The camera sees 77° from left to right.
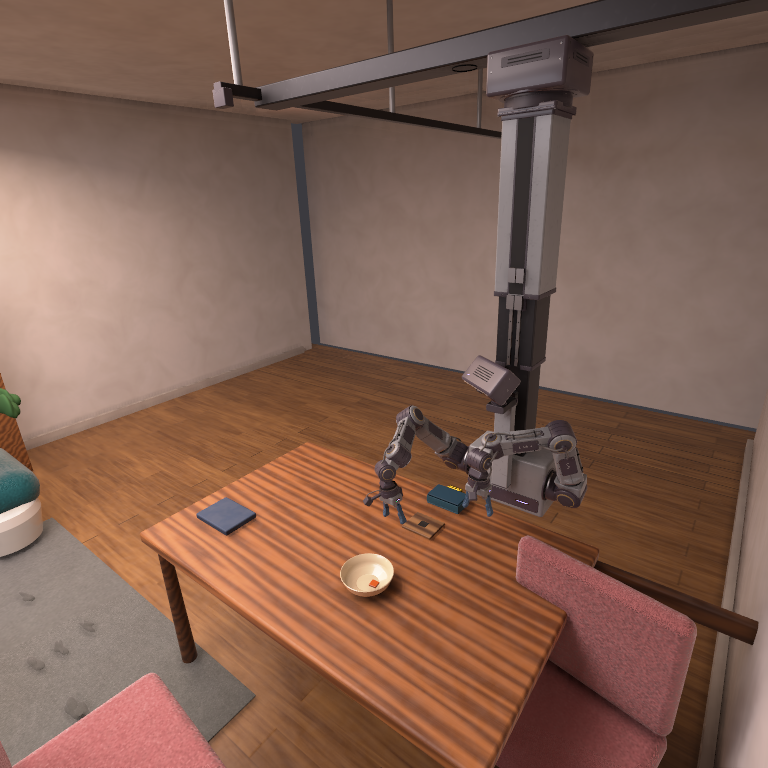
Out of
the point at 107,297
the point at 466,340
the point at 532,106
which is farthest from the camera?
the point at 466,340

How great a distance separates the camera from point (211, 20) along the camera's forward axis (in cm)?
271.8

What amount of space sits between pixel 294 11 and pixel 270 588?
9.509 feet

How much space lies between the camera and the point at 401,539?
195.4 cm

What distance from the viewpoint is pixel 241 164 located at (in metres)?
5.68

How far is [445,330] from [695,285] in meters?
2.64

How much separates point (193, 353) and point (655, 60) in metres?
5.26

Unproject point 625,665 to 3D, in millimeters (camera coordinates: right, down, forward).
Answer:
(733, 854, 1473)

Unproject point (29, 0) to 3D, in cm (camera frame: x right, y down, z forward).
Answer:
(-173.1, -187.3, 237.1)

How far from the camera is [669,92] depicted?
397.7cm

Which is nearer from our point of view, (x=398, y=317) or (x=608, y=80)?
(x=608, y=80)

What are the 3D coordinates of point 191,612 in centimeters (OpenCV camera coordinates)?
(-103.2, 122.5, 260.2)

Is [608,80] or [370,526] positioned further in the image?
[608,80]

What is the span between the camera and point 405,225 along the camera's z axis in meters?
5.89

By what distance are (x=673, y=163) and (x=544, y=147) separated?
3.61 metres

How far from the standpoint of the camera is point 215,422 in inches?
191.54

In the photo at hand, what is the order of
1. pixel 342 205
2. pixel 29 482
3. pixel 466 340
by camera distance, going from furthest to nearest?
pixel 342 205 > pixel 466 340 > pixel 29 482

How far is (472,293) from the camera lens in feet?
18.44

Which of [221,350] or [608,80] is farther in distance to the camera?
[221,350]

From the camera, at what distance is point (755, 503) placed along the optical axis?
2.65 metres

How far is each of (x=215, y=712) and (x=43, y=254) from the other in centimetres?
409.2

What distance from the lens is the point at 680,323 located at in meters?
4.43

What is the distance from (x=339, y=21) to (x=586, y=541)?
3.44 meters
